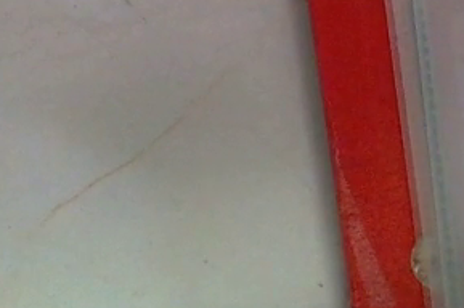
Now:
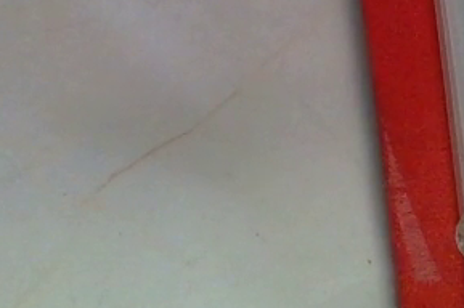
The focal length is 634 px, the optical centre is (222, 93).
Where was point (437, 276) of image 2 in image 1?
[392, 303]
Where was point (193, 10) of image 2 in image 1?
[134, 35]
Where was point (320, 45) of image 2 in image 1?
[267, 68]
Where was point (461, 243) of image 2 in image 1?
[417, 268]
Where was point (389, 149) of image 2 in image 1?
[341, 174]
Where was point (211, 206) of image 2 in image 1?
[157, 236]
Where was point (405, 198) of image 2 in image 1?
[358, 223]
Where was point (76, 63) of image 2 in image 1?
[15, 94]
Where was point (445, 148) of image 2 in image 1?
[399, 171]
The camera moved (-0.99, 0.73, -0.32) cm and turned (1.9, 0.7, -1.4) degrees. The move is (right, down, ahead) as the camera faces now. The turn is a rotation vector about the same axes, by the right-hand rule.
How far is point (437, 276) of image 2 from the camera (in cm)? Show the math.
Same point in image 1: (392, 303)
Lens distortion: small
Without the rotation = (392, 303) rotated by (-1.9, -0.7, 1.4) degrees = (380, 330)
Parallax in x = 380 - 437 = -57 px
Pixels from centre = 380 - 222 = 158 px
Depth = (focal length × move right - pixels from centre × move ahead) / parallax = (634 × (-0.99) - 158 × (-0.32)) / (-57) = (-627.66 - (-50.56)) / (-57) = -577.1 / (-57) = 10.1 cm
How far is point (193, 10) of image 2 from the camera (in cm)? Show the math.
Same point in image 1: (134, 35)
Lens distortion: small
Without the rotation = (134, 35) rotated by (-1.9, -0.7, 1.4) degrees = (128, 54)
Parallax in x = 128 - 193 = -65 px
Pixels from centre = 128 - 222 = -94 px
Depth = (focal length × move right - pixels from centre × move ahead) / parallax = (634 × (-0.99) - (-94) × (-0.32)) / (-65) = (-627.66 - 30.08) / (-65) = -657.74 / (-65) = 10.1 cm
